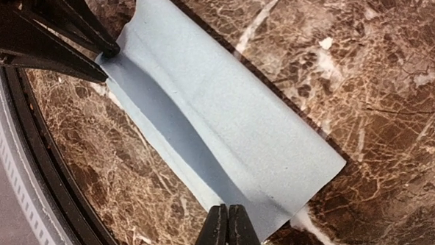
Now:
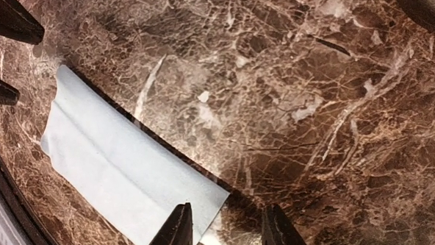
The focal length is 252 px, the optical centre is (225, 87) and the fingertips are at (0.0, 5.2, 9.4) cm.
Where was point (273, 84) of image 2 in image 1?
[400, 44]
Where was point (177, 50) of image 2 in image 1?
out of view
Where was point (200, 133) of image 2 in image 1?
[316, 83]
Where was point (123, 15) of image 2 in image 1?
out of view
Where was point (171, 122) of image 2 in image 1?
[282, 66]
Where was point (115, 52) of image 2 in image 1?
out of view
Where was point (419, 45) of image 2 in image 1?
out of view
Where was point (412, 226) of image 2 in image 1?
out of view
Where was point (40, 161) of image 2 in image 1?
[85, 99]
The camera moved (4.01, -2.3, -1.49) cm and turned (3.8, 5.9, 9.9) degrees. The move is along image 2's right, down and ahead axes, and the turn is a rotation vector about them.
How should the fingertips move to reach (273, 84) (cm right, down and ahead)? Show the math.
In image 1: (400, 44)
Lens distortion: too large to triangulate
Estimated depth: about 11.3 cm
Right of the camera = (x - centre x) * depth / focal length = (273 - 225) * 11.3 / 252 = 2.2 cm
Down from the camera = (y - centre y) * depth / focal length = (84 - 87) * 11.3 / 252 = -0.1 cm
From the fingertips = (right, down, depth) - fingertips = (2.2, -0.1, 11.3) - (0.0, 5.2, 9.4) = (2.2, -5.3, 1.9) cm
Is that point where the fingertips would close? no
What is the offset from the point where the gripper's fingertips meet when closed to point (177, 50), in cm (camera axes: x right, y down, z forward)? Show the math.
In image 1: out of view, so can't triangulate
Estimated depth: about 12.8 cm
Right of the camera = (x - centre x) * depth / focal length = (177 - 225) * 12.8 / 252 = -2.4 cm
Down from the camera = (y - centre y) * depth / focal length = (50 - 87) * 12.8 / 252 = -1.9 cm
From the fingertips = (right, down, depth) - fingertips = (-2.4, -1.9, 12.8) - (0.0, 5.2, 9.4) = (-2.4, -7.1, 3.4) cm
Is that point where the fingertips would close? no
